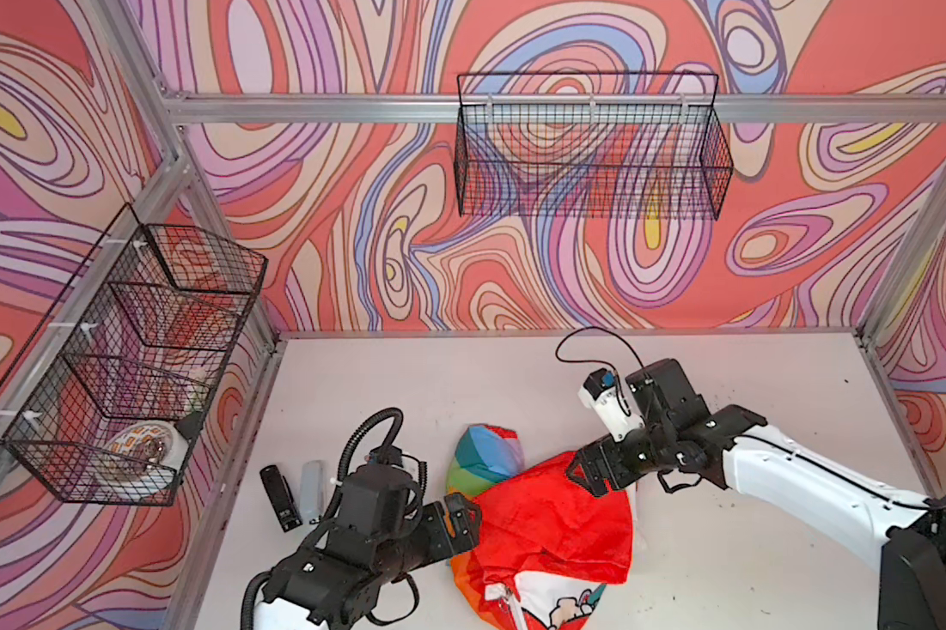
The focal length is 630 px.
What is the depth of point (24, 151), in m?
0.68
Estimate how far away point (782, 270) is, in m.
1.16
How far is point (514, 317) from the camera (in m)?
1.25
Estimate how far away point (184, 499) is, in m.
0.99
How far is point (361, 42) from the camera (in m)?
0.86
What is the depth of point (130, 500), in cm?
69.5
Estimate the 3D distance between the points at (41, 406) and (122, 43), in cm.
49.3
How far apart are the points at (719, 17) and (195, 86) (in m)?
0.74
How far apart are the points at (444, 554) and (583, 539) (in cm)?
22.8
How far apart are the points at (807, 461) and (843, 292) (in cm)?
75.2
